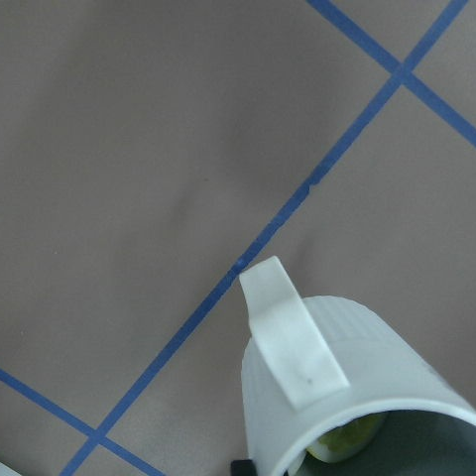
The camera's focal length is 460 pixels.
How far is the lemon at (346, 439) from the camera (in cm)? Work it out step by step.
True size: about 3.6 cm
Endpoints: (313, 456), (383, 422)
Size in the image = sqrt((383 - 313)^2 + (456 - 422)^2) = 78 px
Distance from the camera = focal length * true size / size in the image = 460 * 3.6 / 78 = 21.2 cm
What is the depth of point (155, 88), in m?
0.338
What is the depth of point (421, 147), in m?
0.345
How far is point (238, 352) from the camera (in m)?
0.390
